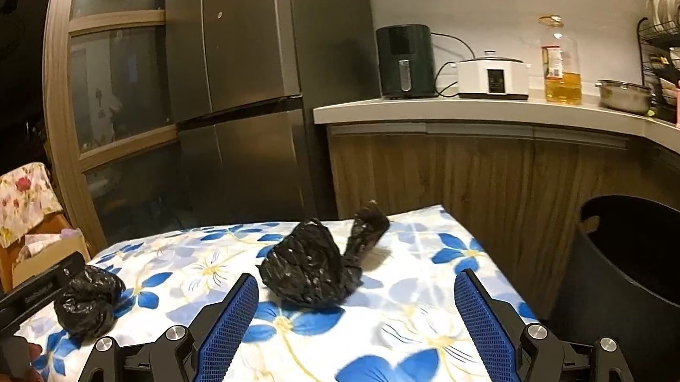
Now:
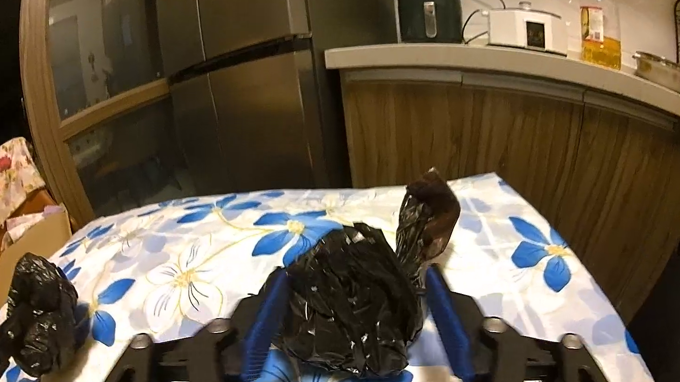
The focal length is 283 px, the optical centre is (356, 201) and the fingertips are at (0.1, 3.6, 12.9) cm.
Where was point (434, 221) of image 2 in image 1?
[373, 233]
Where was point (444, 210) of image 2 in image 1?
[377, 226]
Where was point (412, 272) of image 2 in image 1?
[350, 256]
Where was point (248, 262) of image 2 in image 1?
[253, 260]
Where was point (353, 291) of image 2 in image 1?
[309, 253]
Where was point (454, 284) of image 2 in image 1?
[383, 273]
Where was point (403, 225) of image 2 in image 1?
[352, 236]
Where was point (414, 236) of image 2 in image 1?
[359, 243]
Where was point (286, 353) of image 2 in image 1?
[274, 302]
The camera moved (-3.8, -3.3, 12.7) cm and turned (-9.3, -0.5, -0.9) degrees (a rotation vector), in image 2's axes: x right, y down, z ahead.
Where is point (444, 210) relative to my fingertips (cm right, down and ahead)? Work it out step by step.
Same point in image 1: (377, 226)
Lens distortion: small
With the camera's turn undone = (377, 226) rotated by (9.3, 0.5, 0.9) degrees = (379, 180)
Disparity in x = 379 - 444 = -65 px
Pixels from centre = 379 - 356 = 23 px
Depth = (focal length × move right - pixels from centre × move ahead) / disparity = (283 × (-3.8) - 23 × 12.7) / (-65) = (-1075.4 - 292.1) / (-65) = -1367.5 / (-65) = 21.0 cm
Right of the camera ≈ 6.8 cm
Down from the camera ≈ 0.7 cm
From the fingertips = (right, down, depth) - fingertips = (6.8, 0.7, 21.0) - (0.1, 3.6, 12.9) = (6.7, -2.9, 8.1) cm
Is that point where the fingertips would close? no
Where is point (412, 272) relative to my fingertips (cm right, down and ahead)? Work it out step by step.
Same point in image 1: (350, 256)
Lens distortion: small
With the camera's turn undone = (350, 256) rotated by (9.3, 0.5, 0.9) degrees = (352, 209)
Disparity in y = 209 - 272 = -63 px
Pixels from centre = 209 - 201 = 8 px
Depth = (focal length × move down - pixels from centre × move ahead) / disparity = (283 × (-3.3) - 8 × 12.7) / (-63) = (-933.9 - 101.6) / (-63) = -1035.5 / (-63) = 16.4 cm
Right of the camera ≈ 3.4 cm
Down from the camera ≈ 4.3 cm
From the fingertips = (right, down, depth) - fingertips = (3.4, 4.3, 16.4) - (0.1, 3.6, 12.9) = (3.3, 0.7, 3.5) cm
Is that point where the fingertips would close? no
